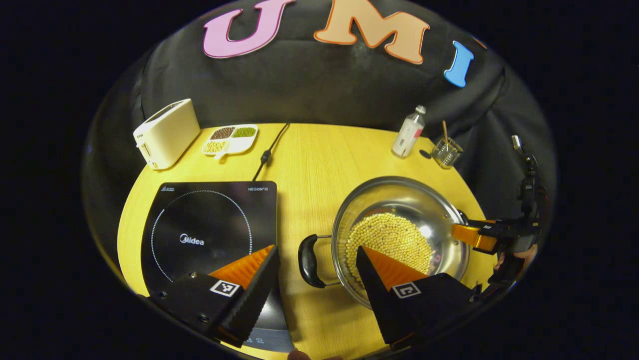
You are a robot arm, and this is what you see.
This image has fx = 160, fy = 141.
| point (208, 270) depth | 0.139 m |
| distance camera to point (429, 247) | 0.237 m |
| farther of point (385, 201) and point (354, 273) | point (385, 201) |
| true distance point (354, 273) to point (430, 206) | 0.205 m |
